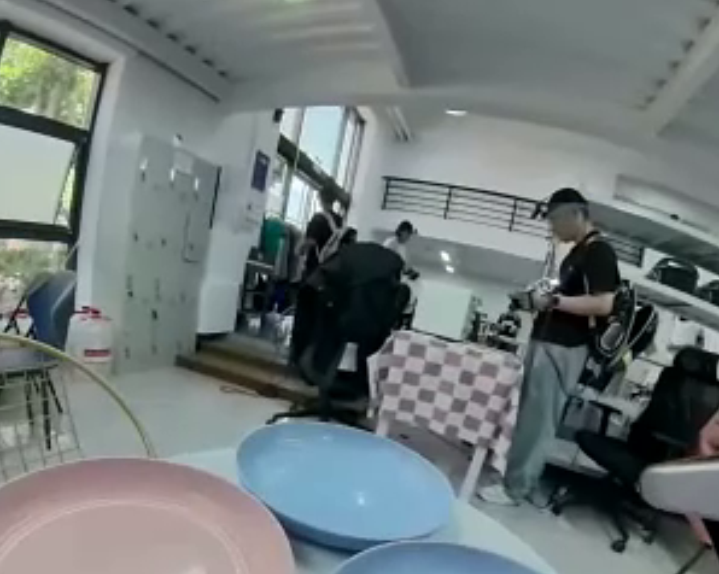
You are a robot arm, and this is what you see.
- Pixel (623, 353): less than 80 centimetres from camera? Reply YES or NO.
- NO
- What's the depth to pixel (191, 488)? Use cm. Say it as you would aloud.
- twenty-six centimetres
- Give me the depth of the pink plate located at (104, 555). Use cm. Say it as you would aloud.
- seventeen centimetres
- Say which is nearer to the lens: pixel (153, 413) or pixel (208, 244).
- pixel (153, 413)
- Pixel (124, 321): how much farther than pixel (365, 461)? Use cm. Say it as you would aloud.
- one hundred ninety-seven centimetres
